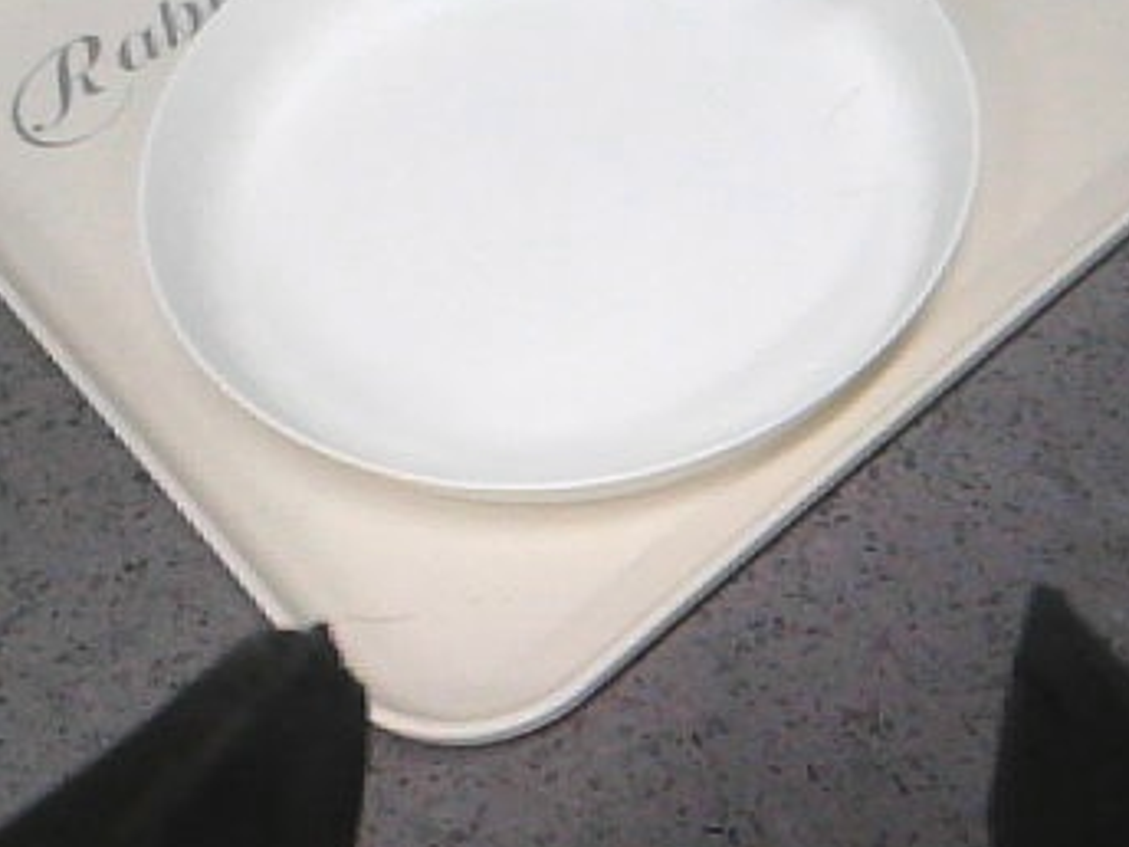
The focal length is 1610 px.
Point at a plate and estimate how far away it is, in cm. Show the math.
Location: (569, 162)
Edge pixels: (142, 175), (973, 175)
Size in the image = 973 − 142 = 831 px
True size ≈ 18.1 cm
Depth = focal length × true size ÷ size in the image = 1610 × 18.1 ÷ 831 = 35.1 cm
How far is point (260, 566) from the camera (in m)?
0.316
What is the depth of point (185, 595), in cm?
31.9
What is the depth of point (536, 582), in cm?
31.3
